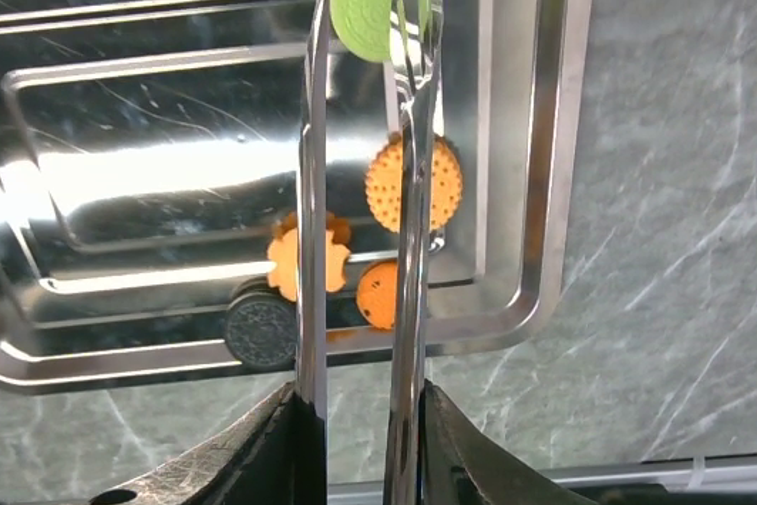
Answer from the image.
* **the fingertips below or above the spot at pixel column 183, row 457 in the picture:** above
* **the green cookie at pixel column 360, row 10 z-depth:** 24.2 cm
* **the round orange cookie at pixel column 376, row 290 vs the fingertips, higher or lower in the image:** higher
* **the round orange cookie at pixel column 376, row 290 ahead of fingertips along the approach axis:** 13.5 cm
